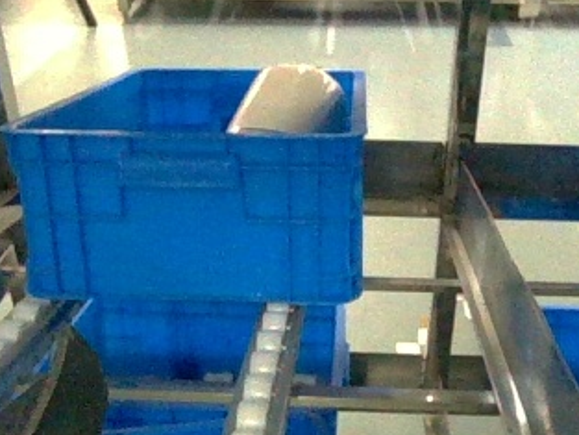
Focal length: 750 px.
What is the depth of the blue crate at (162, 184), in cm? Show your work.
True size ≈ 30.4 cm
Endpoints: (18, 182), (362, 188)
Size in the image = √((362 − 18)² + (188 − 182)²) = 344 px
Depth = focal length × true size ÷ size in the image = 750 × 30.4 ÷ 344 = 66.3 cm
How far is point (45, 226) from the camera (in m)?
0.663
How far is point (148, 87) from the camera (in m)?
1.020
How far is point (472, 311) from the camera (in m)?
0.815
